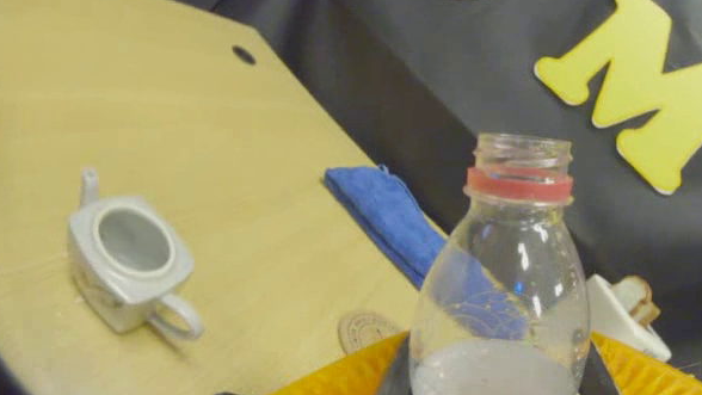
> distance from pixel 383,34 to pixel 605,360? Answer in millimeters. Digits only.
779
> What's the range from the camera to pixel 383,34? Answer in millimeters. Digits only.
733
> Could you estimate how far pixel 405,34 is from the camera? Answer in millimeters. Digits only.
713
